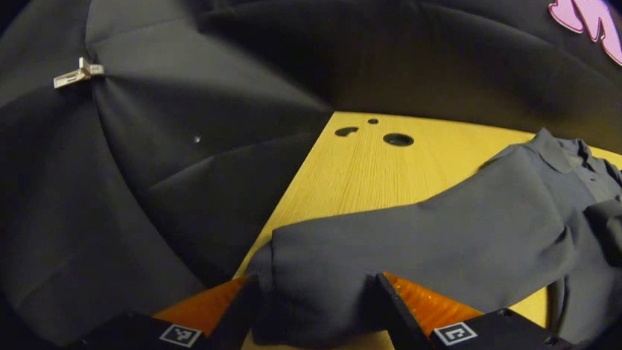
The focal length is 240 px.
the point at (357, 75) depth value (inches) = 17
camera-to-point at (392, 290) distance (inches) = 5
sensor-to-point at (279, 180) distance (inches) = 21
